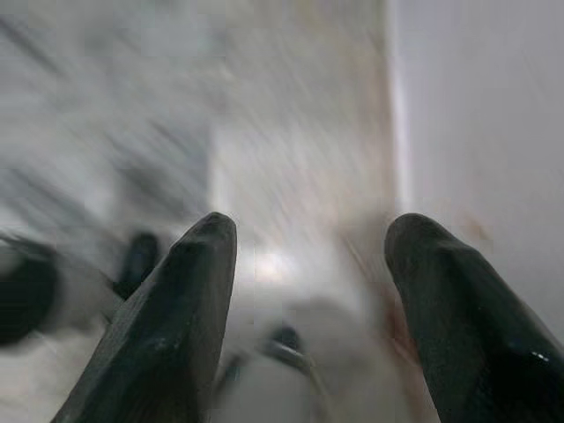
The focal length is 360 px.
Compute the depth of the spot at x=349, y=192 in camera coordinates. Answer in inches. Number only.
26
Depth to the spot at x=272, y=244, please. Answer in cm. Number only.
66
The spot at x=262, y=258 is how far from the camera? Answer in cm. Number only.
66
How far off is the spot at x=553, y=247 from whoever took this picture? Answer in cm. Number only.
27
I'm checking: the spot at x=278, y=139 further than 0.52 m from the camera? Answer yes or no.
yes
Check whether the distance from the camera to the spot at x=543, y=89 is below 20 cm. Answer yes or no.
no
